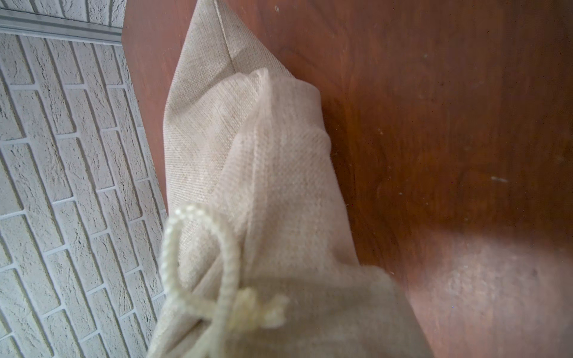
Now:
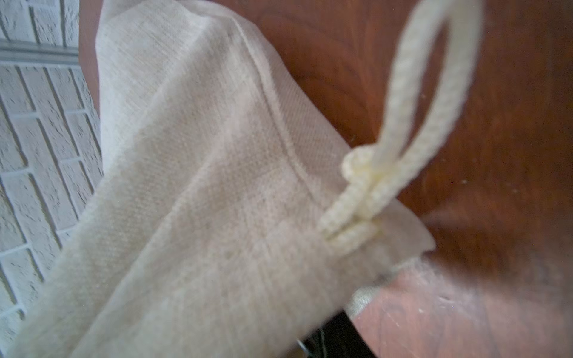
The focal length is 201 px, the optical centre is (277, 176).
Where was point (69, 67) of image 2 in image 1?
[111, 44]
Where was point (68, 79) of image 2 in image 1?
[110, 56]
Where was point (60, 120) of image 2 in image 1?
[103, 93]
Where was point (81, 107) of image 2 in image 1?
[120, 83]
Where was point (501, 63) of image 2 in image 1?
[424, 124]
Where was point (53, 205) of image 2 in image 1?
[94, 167]
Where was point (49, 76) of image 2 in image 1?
[96, 52]
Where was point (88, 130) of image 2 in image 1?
[125, 104]
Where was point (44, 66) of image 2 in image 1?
[92, 43]
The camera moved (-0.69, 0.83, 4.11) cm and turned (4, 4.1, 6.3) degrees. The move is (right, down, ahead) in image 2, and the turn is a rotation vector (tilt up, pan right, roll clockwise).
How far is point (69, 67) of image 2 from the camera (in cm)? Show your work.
Same point in image 1: (111, 44)
Lens distortion: small, but non-square pixels can throw off triangulation
Depth by eye ≈ 53.4 cm
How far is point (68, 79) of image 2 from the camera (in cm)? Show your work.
Same point in image 1: (110, 56)
Lens distortion: small, but non-square pixels can throw off triangulation
Depth by eye ≈ 53.3 cm
